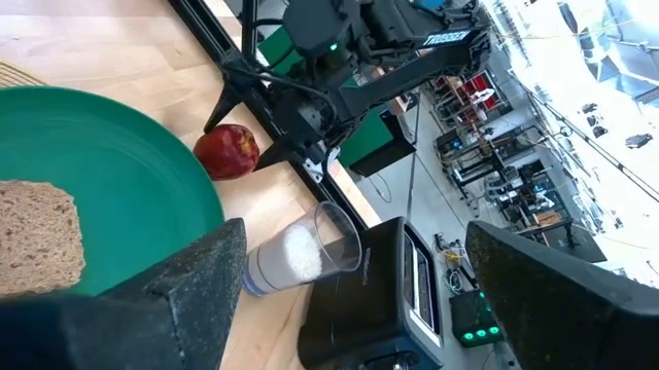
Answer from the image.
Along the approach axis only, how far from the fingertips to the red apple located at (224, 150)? Approx. 302 millimetres
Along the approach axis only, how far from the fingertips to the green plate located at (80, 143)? Approx. 223 millimetres
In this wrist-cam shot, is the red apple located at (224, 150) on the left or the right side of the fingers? Left
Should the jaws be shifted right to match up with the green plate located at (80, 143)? Nope
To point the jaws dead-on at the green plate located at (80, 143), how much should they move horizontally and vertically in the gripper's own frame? Left 251 millimetres; down 21 millimetres
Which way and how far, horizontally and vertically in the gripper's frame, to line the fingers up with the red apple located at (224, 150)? Left 135 millimetres; down 50 millimetres
